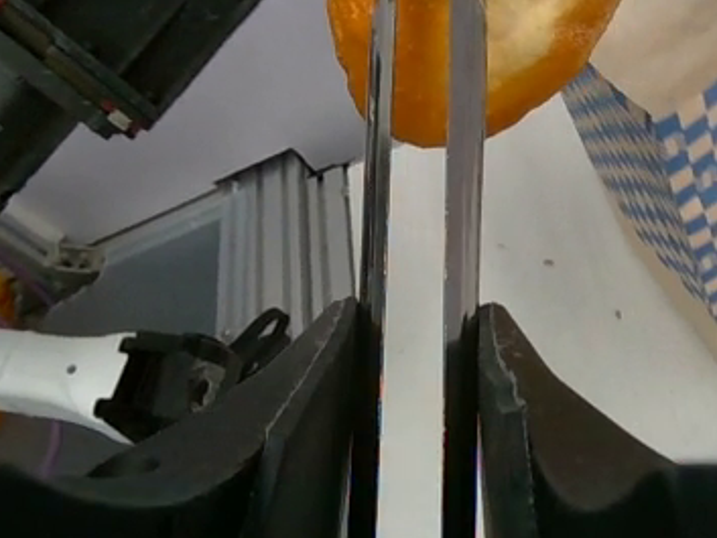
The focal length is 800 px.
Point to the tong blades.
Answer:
[458,238]

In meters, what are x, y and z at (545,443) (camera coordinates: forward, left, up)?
(0.081, -0.019, -0.018)

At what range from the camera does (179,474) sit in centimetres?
7.4

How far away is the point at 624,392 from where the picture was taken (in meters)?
0.529

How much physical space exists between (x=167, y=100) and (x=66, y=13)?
0.167 feet

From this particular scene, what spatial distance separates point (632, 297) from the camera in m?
0.560

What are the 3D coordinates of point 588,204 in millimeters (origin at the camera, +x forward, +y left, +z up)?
(621, -184, 52)

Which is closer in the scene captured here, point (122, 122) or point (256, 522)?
point (256, 522)

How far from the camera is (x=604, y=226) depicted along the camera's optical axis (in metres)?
0.603

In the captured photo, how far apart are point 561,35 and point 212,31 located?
22.3cm

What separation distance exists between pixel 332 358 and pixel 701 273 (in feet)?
0.998

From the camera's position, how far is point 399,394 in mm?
623

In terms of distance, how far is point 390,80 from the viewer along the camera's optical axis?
141 millimetres

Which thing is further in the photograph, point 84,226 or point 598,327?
point 84,226

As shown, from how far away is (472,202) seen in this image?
0.143 meters

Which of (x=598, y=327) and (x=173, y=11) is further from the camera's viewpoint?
(x=598, y=327)

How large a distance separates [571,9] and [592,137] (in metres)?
0.302

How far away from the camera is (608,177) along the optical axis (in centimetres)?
46.7
